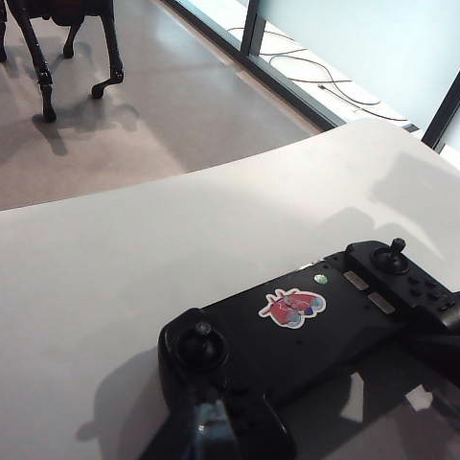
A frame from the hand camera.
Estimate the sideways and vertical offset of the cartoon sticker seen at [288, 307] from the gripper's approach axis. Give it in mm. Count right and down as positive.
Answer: (41, 116)
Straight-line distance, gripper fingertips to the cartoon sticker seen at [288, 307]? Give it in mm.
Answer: 216
